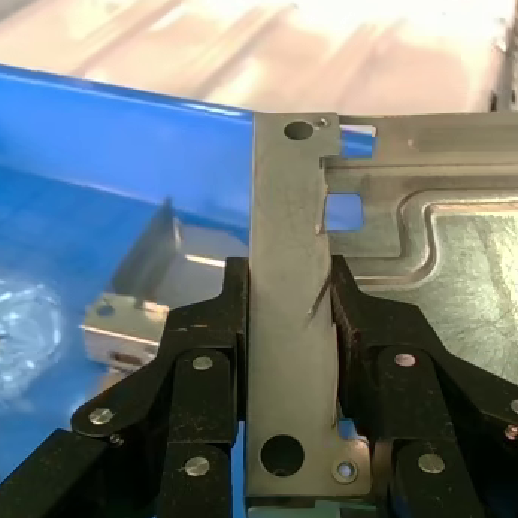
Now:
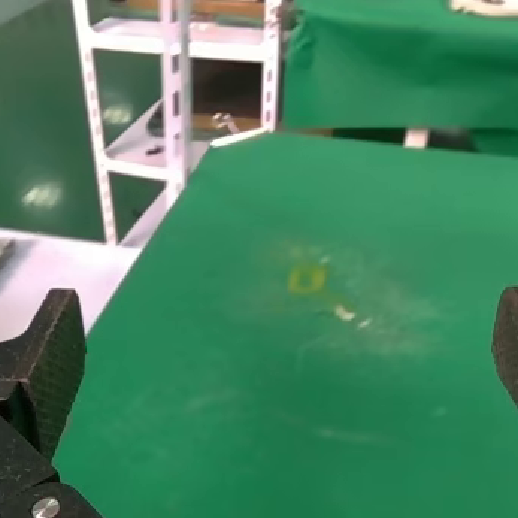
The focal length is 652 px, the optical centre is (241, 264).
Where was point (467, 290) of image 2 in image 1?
out of view
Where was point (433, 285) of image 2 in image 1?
out of view
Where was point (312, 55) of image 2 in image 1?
out of view
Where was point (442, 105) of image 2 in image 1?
out of view
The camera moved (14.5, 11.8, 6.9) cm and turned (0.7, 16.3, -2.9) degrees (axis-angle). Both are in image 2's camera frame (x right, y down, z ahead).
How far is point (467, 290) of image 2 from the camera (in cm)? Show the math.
In image 1: out of view, so can't triangulate
Depth by eye ≈ 59.2 cm
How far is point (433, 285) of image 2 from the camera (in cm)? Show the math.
In image 1: out of view, so can't triangulate
Depth by eye ≈ 59.6 cm
